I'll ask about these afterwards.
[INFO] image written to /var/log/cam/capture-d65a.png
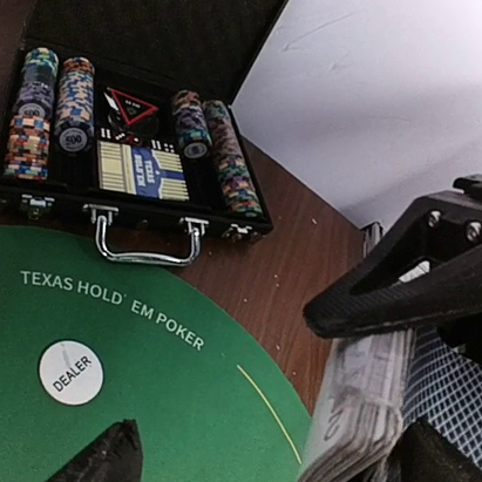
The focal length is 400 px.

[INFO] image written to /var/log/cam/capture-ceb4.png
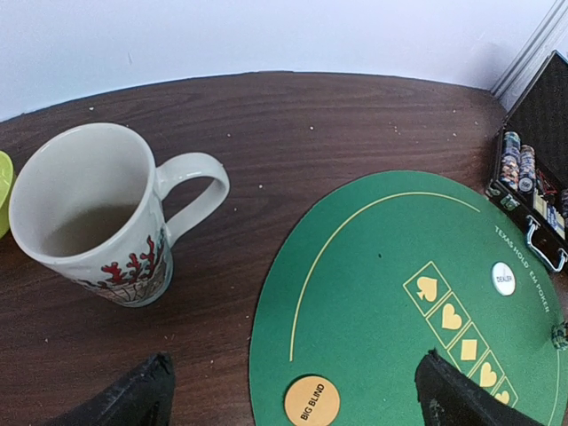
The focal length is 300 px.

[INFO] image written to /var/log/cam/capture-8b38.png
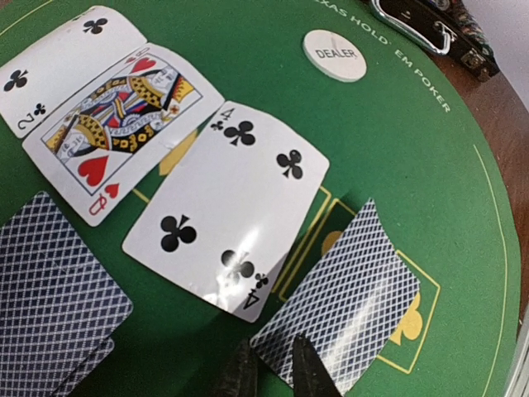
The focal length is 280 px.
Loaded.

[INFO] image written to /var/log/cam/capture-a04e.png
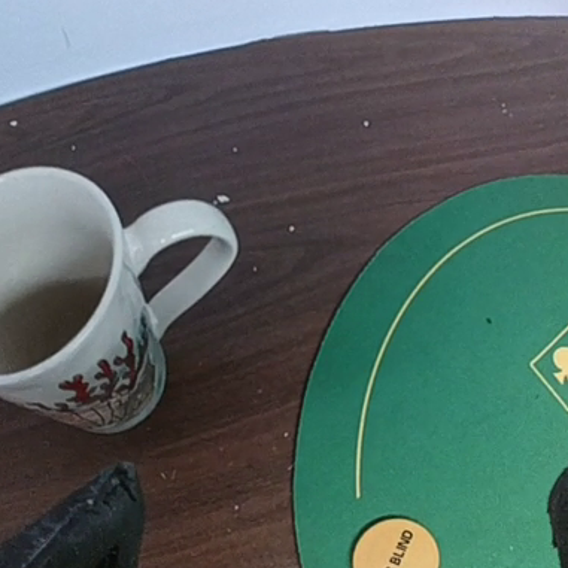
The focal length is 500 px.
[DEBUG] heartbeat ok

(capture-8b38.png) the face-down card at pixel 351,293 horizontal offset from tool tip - right: 34 mm
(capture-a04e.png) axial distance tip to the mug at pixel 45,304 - 130 mm
